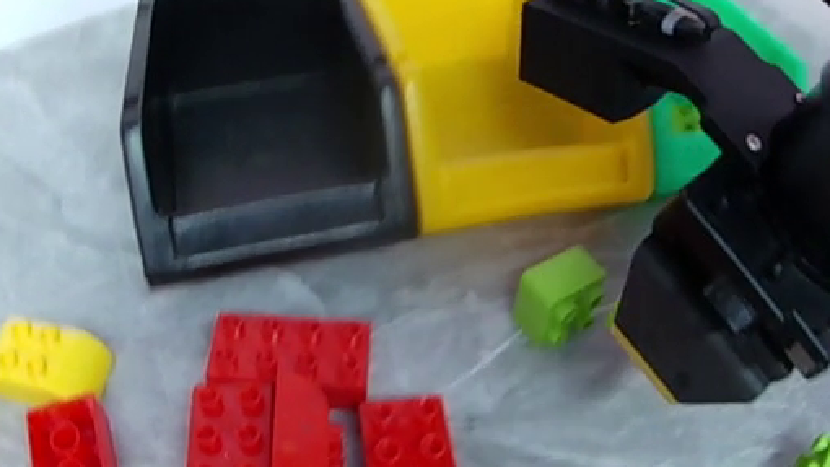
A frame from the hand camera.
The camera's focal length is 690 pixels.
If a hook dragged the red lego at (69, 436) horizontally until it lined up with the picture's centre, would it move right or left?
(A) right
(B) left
A
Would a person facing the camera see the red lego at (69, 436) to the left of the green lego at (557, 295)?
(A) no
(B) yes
A
